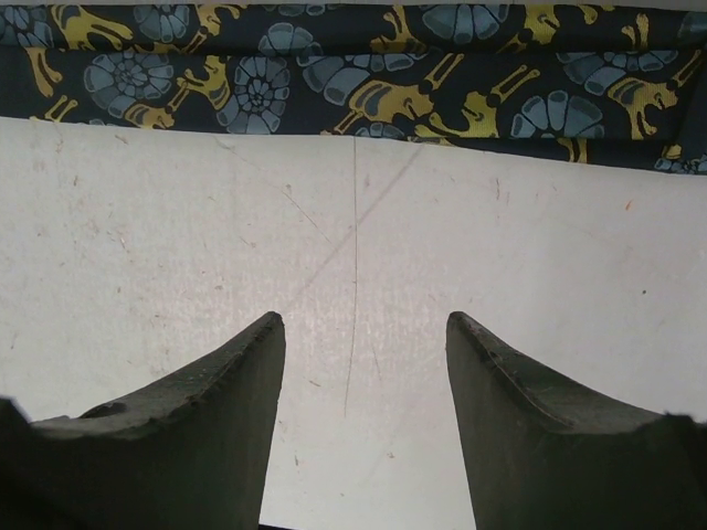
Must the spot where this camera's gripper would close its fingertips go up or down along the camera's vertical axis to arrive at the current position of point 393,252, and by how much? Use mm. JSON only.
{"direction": "up", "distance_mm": 24}

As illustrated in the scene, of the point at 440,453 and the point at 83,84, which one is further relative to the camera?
the point at 440,453

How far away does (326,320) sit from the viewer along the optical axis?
25.7cm

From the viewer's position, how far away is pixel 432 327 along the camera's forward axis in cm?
24.8

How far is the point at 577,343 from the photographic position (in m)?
0.24

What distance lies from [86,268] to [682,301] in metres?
0.31

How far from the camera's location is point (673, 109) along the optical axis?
0.18 meters

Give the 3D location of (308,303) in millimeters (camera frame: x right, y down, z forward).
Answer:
(-24, 20, 255)

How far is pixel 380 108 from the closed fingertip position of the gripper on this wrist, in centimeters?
9.9

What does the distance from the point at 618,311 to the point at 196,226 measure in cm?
21.8

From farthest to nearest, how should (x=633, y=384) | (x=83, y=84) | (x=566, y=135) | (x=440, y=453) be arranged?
(x=440, y=453) → (x=633, y=384) → (x=83, y=84) → (x=566, y=135)

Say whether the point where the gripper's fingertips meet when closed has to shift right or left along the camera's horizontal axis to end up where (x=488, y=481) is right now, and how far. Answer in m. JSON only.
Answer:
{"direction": "right", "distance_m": 0.025}

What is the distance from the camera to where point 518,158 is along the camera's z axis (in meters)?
0.21

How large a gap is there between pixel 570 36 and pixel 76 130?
23.7 cm

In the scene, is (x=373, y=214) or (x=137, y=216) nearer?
(x=373, y=214)

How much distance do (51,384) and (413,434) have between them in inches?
8.99

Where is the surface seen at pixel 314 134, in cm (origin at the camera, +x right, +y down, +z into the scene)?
(-1.7, -5.8, 21.1)

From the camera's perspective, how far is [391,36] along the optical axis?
19.9 cm

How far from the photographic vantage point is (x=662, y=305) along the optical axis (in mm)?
225

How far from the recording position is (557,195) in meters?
0.22

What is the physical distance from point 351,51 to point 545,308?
0.15 metres

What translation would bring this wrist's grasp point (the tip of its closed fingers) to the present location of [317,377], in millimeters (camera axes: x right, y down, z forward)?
(-23, 45, 120)

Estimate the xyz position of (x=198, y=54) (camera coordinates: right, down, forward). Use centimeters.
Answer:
(-6.9, -9.3, 21.2)

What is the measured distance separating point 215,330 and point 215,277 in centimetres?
3.2

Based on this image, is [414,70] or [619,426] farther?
[414,70]

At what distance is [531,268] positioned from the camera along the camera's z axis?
229 mm

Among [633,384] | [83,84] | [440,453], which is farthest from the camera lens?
[440,453]
